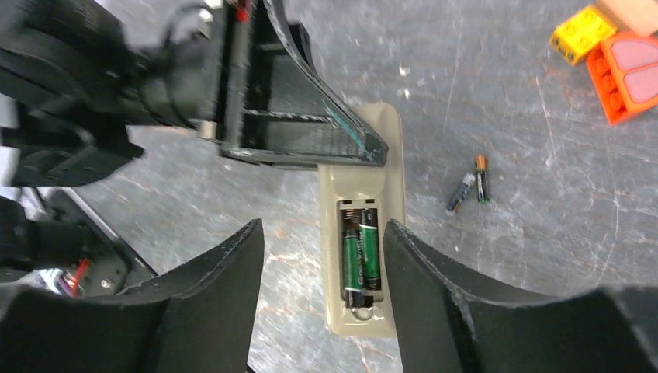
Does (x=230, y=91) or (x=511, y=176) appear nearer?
(x=230, y=91)

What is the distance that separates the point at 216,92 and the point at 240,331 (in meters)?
0.127

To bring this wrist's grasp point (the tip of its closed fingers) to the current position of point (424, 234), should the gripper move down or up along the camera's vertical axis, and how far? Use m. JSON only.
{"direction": "down", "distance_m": 0.027}

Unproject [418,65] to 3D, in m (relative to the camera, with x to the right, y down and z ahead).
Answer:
(0.093, -0.125, 0.342)

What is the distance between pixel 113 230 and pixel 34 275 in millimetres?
164

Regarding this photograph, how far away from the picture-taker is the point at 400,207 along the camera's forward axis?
0.610ft

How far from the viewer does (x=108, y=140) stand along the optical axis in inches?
9.32

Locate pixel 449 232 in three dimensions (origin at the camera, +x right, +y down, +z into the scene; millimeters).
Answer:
(113, 42, 309)

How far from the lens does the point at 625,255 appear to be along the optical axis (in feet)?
0.863

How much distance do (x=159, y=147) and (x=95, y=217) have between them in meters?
0.139

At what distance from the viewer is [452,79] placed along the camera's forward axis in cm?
32.8

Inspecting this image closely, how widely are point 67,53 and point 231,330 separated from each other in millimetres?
168

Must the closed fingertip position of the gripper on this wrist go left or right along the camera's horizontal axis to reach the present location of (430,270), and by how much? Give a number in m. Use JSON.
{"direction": "right", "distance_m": 0.029}

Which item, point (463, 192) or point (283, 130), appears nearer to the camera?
point (283, 130)

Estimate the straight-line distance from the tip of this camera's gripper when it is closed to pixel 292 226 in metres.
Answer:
0.218

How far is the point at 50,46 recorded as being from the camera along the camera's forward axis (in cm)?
16.3

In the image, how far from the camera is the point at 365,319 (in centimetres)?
18.5

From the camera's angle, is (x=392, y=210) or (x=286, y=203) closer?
(x=392, y=210)

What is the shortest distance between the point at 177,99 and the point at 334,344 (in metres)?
0.262

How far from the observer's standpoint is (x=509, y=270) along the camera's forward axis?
0.288 metres

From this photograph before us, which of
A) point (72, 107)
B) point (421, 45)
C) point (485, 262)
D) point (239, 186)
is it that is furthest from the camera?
point (239, 186)

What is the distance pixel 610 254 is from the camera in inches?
10.48

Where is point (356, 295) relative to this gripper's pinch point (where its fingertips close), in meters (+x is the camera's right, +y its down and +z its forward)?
(0.017, 0.042, 0.033)

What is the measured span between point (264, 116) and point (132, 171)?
1.176 feet

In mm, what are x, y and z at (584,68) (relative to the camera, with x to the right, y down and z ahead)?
(226, -104, 291)

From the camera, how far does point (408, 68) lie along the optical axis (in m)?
0.345

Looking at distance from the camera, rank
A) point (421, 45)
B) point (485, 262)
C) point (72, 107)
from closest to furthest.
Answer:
point (72, 107) < point (485, 262) < point (421, 45)
